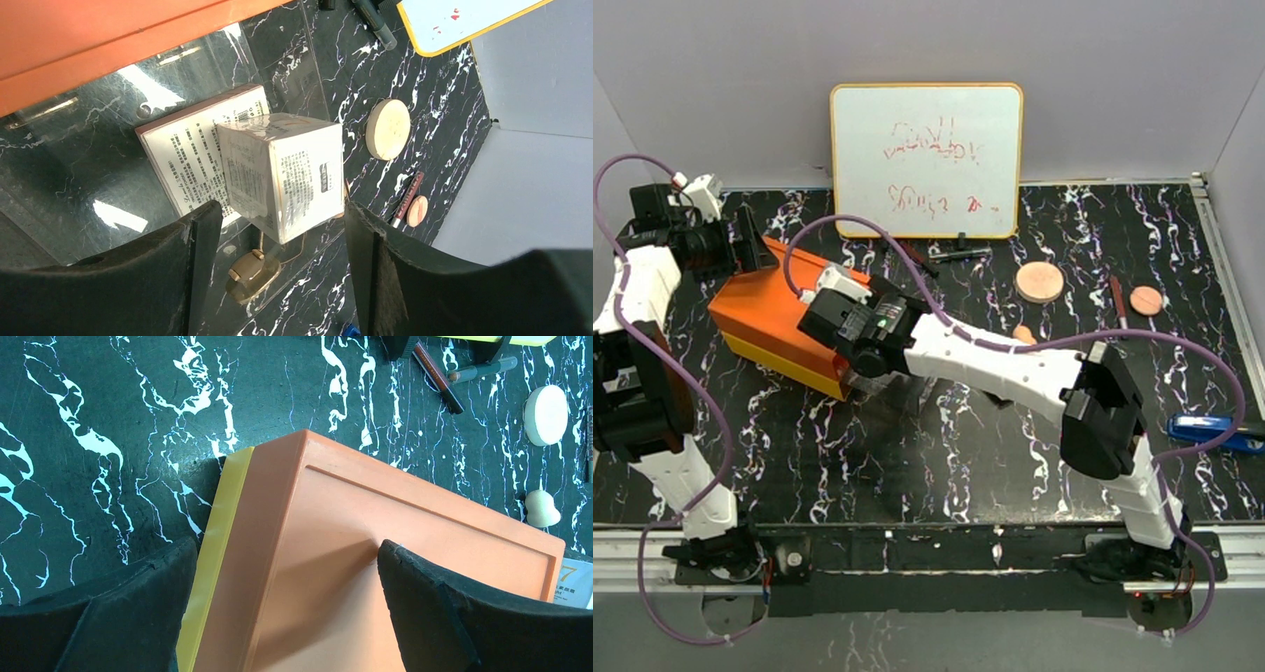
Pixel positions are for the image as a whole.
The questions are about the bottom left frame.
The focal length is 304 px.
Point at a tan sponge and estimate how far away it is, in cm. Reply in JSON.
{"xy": [543, 509], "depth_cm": 42.8}
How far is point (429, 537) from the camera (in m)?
0.163
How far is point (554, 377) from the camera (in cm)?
46.1
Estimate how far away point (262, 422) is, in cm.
27.1
